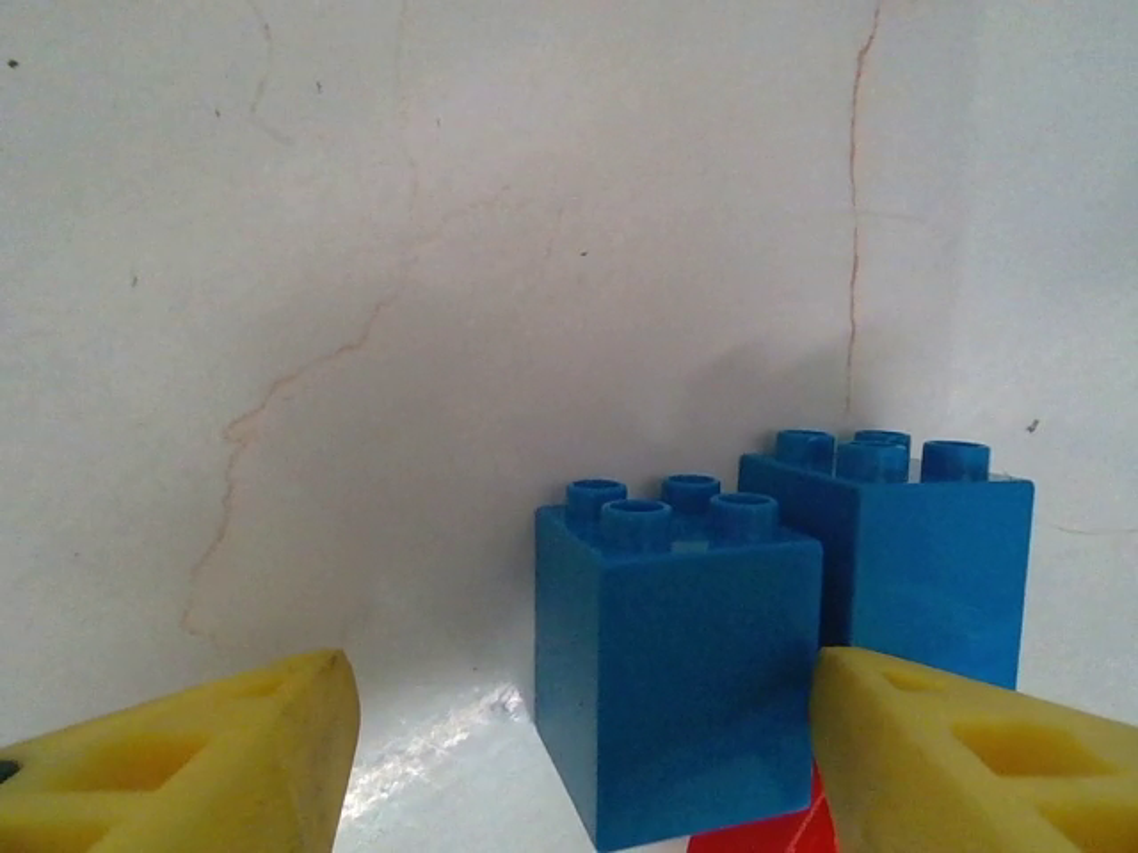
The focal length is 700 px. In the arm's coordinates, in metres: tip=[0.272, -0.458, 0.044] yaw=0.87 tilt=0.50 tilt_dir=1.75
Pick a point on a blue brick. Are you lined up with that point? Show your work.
Blue brick: pixel (678, 605)
Where the gripper would land: (581, 685)
Error right in the image: about 0.010 m
Error up in the image: about 0.013 m
Image right, in the arm's axes = (cos(yaw), sin(yaw)) = (cos(0.87), sin(0.87)) = (0.645, 0.764)
Image up, in the arm's axes = (-sin(yaw), cos(yaw)) = (-0.764, 0.645)
Move = error right * image right + error up * image up = 0.010 * (0.645, 0.764) + 0.013 * (-0.764, 0.645) = (-0.003, 0.016) m
Target = tip + move = (0.272, -0.458) + (-0.003, 0.016) = (0.269, -0.442) m
Length of the move = sqrt((-0.003)^2 + 0.016^2) = 0.016 m
Lined up (within 0.02 m)? 0.016 < 0.02, so yes
